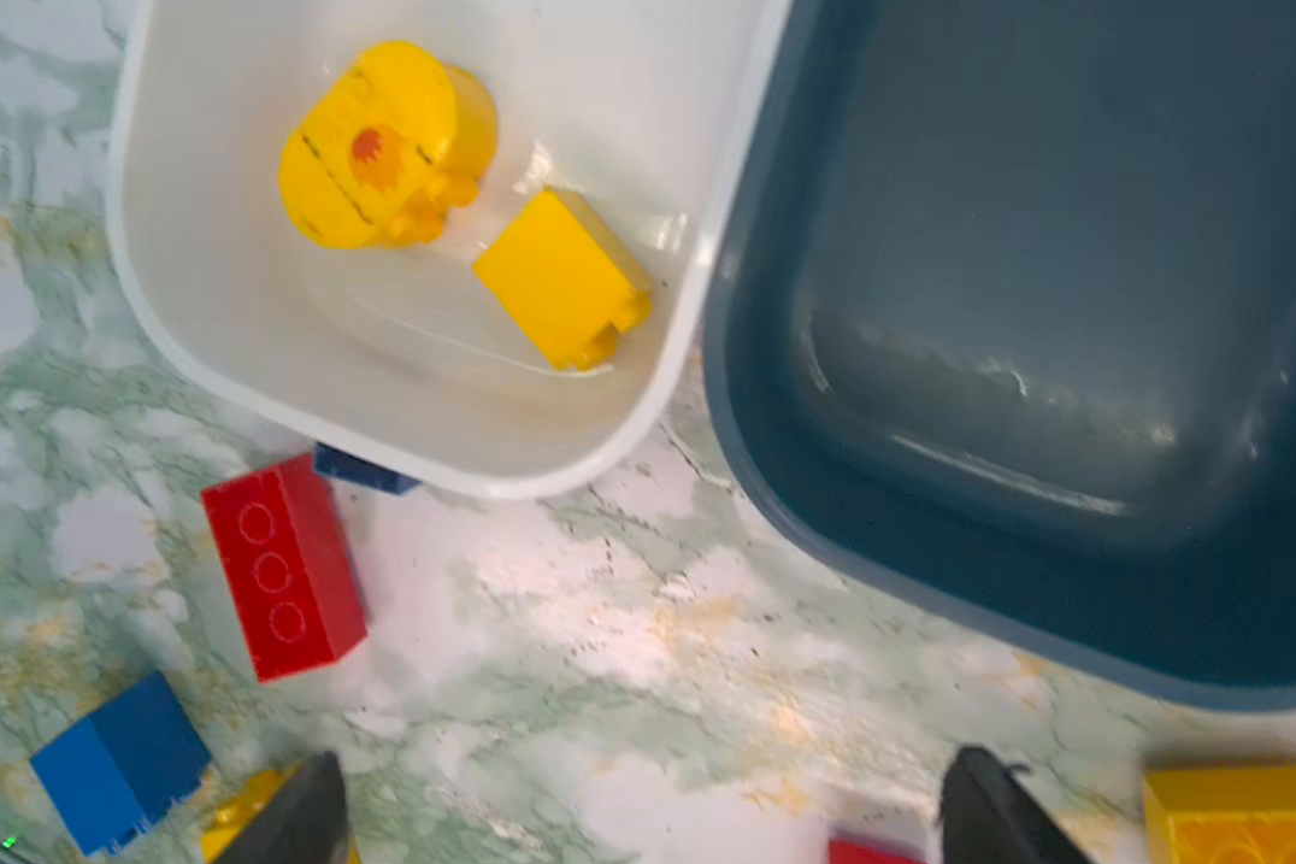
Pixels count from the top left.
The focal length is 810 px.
Operator: To slide the blue brick at (123, 764) away from the yellow lego at (1264, 840), which way do I push it, left or right, from the camera's view?
Robot: Left
Operator: If the arm is centered on the blue brick at (123, 764) and needs to be centered on the yellow lego at (1264, 840), does it move right or left in the camera view?
Robot: Right
